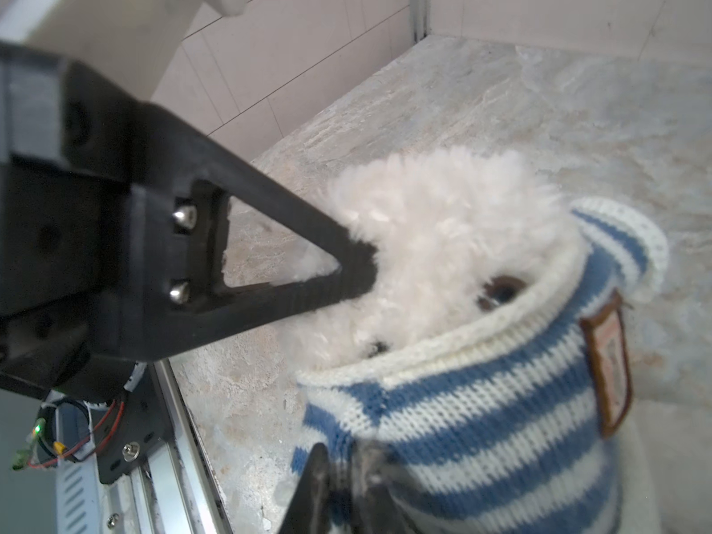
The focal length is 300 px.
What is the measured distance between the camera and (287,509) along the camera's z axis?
2.53 inches

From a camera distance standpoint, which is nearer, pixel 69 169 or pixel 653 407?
pixel 69 169

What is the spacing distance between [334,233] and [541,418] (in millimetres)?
72

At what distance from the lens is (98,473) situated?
10.20 inches

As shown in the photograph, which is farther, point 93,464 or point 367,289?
point 93,464

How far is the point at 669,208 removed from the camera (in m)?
0.313

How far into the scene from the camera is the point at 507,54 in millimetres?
552

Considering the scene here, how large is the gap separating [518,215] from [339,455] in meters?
0.079

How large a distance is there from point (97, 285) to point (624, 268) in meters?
0.157

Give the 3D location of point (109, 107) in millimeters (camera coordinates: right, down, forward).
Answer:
(-56, -34, 66)

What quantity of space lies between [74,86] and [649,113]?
0.539 meters

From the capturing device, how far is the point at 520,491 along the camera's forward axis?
0.238 ft

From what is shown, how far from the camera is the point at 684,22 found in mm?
443

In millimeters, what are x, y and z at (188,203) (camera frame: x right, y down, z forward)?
(-48, -17, 83)

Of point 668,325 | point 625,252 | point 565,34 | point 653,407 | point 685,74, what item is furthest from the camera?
point 565,34

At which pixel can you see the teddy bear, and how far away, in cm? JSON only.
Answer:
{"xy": [430, 221], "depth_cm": 9.1}

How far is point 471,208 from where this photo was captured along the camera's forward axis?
9.0 cm

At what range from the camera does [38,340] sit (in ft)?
0.217
